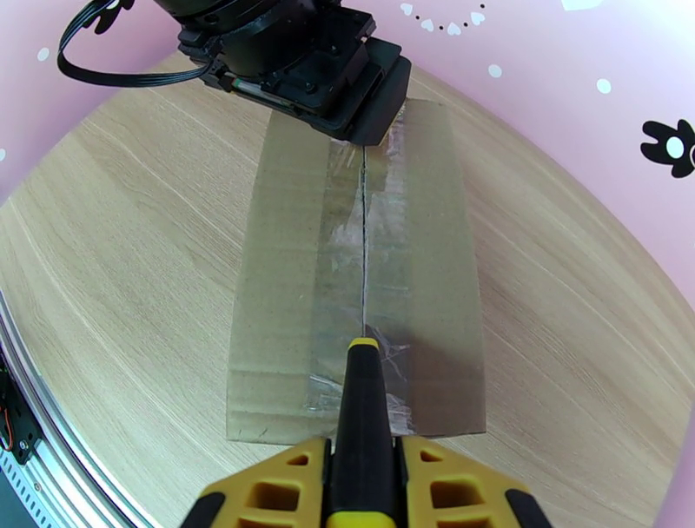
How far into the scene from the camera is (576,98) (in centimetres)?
41.0

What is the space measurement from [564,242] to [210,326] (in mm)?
452

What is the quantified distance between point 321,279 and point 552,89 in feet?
1.565

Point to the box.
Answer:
[277,286]

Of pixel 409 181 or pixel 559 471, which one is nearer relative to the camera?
pixel 409 181

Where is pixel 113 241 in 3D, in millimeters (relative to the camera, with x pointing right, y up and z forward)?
(-280, 34, 342)

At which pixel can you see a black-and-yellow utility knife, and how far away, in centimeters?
(363, 409), 9.1 centimeters

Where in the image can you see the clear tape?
[338, 260]

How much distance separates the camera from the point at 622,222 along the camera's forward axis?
490 mm

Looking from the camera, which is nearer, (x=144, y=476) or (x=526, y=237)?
(x=144, y=476)

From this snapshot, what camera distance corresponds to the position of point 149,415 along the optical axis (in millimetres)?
283

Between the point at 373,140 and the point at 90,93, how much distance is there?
572mm

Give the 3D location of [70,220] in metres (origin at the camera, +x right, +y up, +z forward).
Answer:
(-0.362, 0.065, 0.340)

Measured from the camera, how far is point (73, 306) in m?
0.305

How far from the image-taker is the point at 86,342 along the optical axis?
0.966 feet

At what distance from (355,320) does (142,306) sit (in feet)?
0.865

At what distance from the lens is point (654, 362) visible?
0.398 m

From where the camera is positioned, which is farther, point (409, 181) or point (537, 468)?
point (537, 468)

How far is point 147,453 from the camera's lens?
0.267 m

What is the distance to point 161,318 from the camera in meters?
0.323
